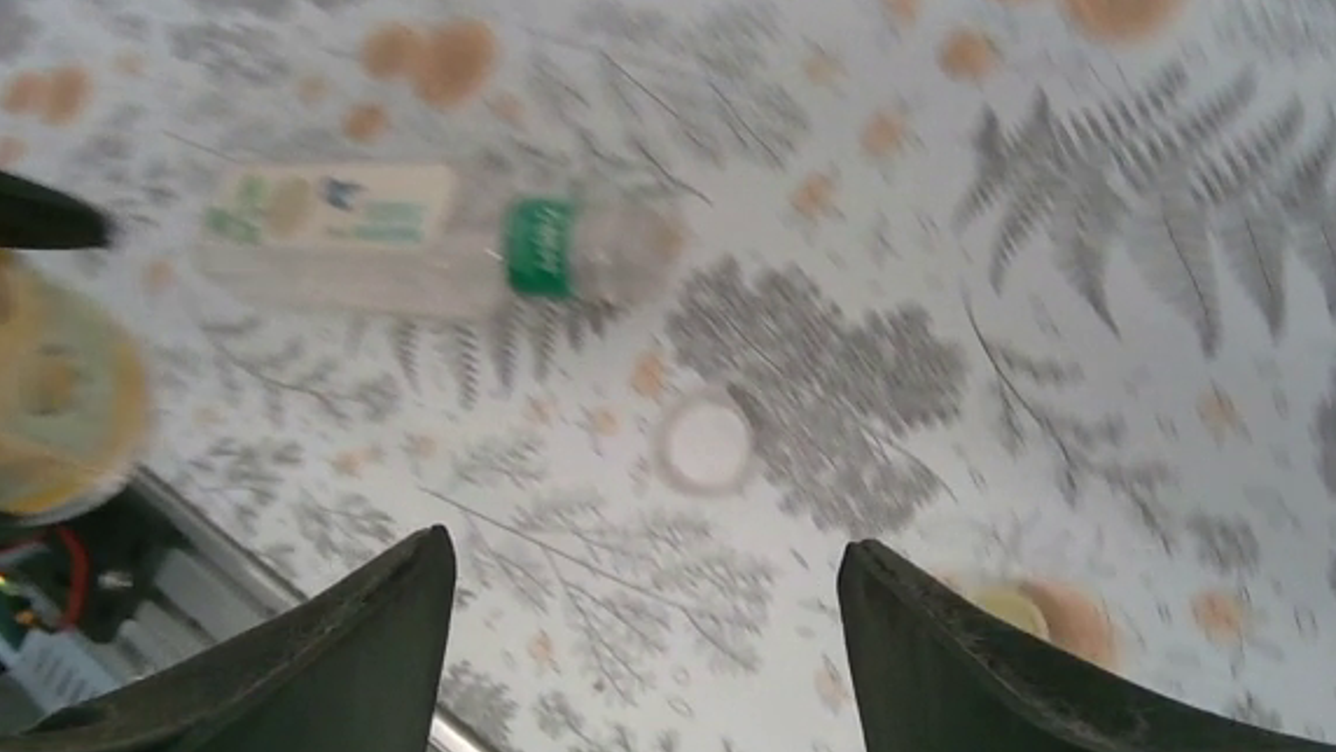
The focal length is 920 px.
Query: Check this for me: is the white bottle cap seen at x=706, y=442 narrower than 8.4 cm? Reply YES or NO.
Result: YES
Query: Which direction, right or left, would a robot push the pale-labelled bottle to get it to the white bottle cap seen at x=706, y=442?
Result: Right
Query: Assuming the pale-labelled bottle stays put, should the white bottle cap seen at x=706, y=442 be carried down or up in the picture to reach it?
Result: Up
